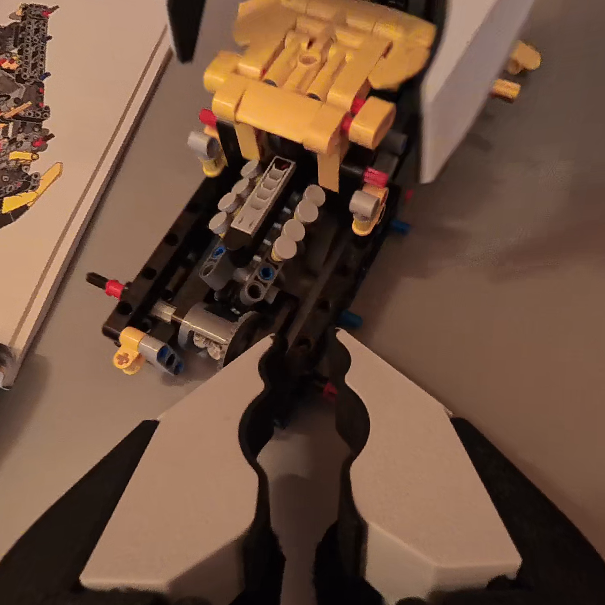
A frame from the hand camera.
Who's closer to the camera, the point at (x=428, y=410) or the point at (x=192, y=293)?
The point at (x=428, y=410).
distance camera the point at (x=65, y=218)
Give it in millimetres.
Around 212 mm.
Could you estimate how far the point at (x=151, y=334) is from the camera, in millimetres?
Around 158 mm.
